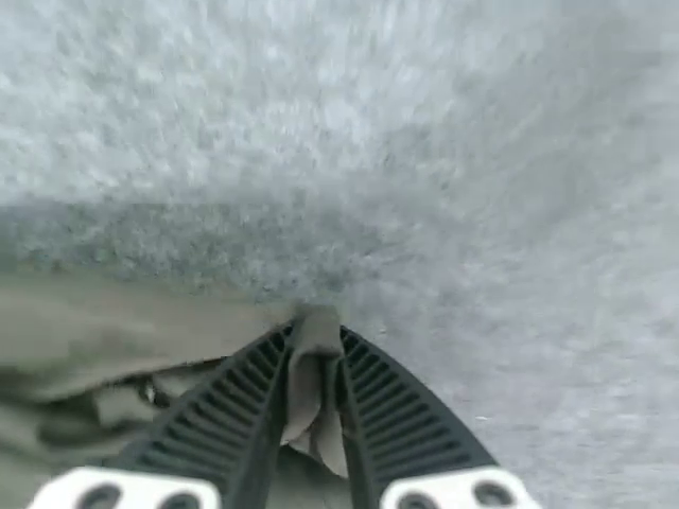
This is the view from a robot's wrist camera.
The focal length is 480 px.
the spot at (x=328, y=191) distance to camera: 0.196m
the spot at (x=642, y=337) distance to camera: 0.226m
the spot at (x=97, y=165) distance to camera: 0.186m
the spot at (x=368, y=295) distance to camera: 0.208m
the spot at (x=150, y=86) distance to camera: 0.181m
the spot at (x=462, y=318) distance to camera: 0.215m
